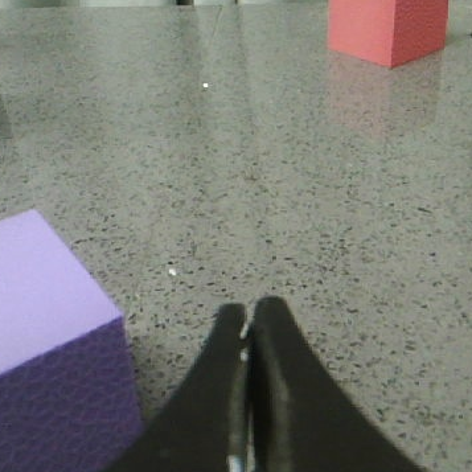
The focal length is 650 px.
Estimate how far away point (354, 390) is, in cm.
20.9
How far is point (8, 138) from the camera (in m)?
0.379
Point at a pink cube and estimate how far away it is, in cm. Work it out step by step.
Location: (389, 1)
Edge pixels: (330, 5), (447, 17)
Size in pixels = √((447 − 330)² + (17 − 5)²) = 118 px
Actual size ≈ 8.4 cm
Depth = focal length × actual size ÷ size in pixels = 650 × 8.4 ÷ 118 = 46.3 cm
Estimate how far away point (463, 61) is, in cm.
46.1
